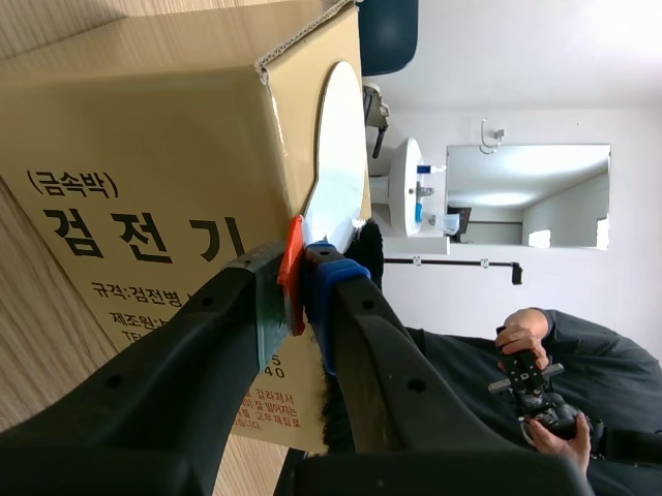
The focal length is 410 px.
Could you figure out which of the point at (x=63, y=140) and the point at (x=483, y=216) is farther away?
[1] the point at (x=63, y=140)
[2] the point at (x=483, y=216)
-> 2
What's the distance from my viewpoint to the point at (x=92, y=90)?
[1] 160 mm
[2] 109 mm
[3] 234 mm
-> 2
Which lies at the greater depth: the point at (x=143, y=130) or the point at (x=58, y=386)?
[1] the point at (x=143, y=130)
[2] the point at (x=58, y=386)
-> 2
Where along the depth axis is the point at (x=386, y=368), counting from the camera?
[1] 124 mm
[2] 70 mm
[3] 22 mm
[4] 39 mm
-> 2
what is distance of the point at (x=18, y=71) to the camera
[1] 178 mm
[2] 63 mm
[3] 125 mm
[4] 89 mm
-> 3
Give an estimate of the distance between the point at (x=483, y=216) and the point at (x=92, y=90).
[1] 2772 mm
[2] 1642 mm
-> 1
